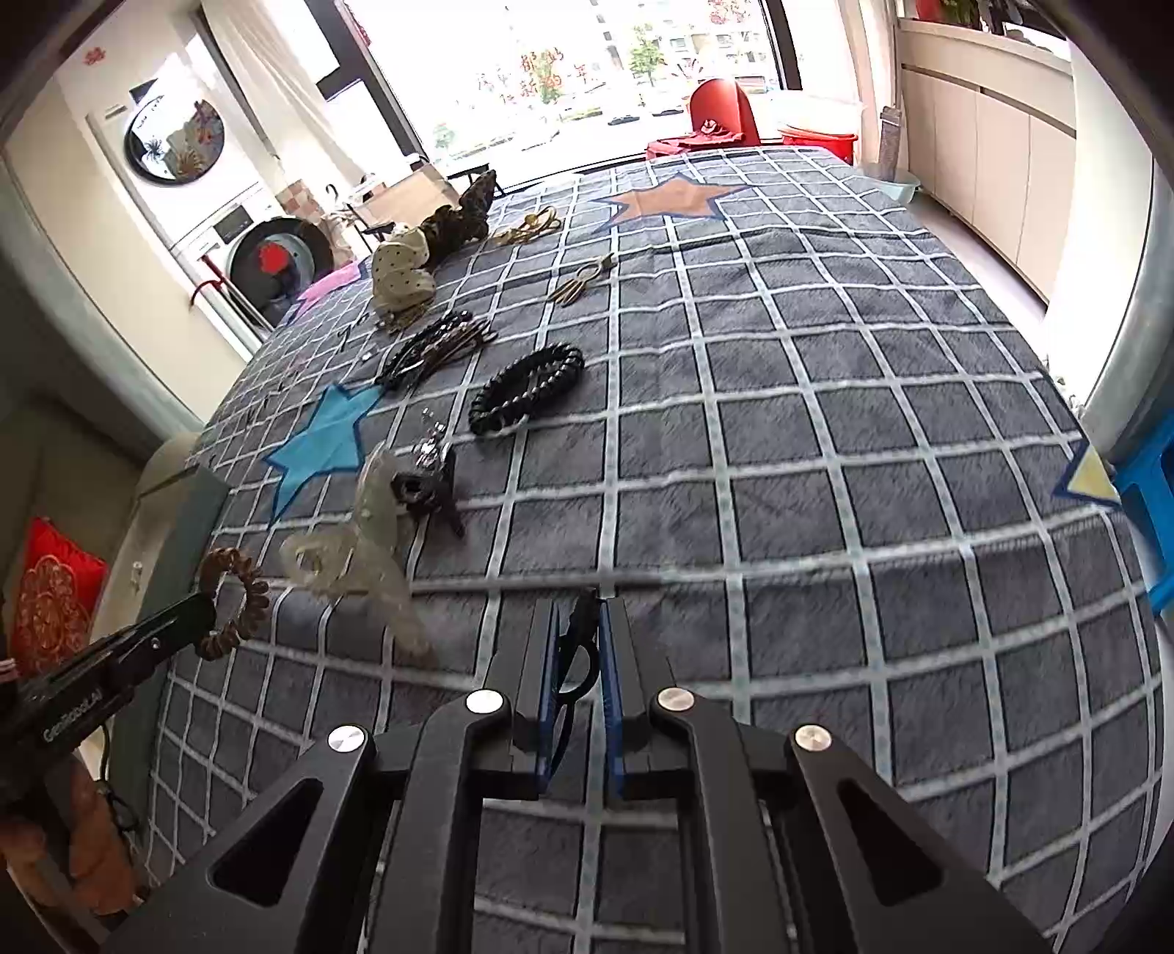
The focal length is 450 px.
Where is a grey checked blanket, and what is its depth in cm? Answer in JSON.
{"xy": [808, 452], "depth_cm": 15.4}
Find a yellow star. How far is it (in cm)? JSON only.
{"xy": [682, 197], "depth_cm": 31.9}
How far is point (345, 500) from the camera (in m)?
0.226
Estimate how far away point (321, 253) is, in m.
1.488
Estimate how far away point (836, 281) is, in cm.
20.3
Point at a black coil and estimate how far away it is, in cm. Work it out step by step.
Position in the image: (507, 398)
Endpoints: (469, 419), (582, 353)
Size in pixels = √((582 - 469)² + (419 - 353)²) = 131 px
Actual size ≈ 6.4 cm
Distance = focal length × actual size / size in pixels = 450 × 6.4 / 131 = 22.0 cm
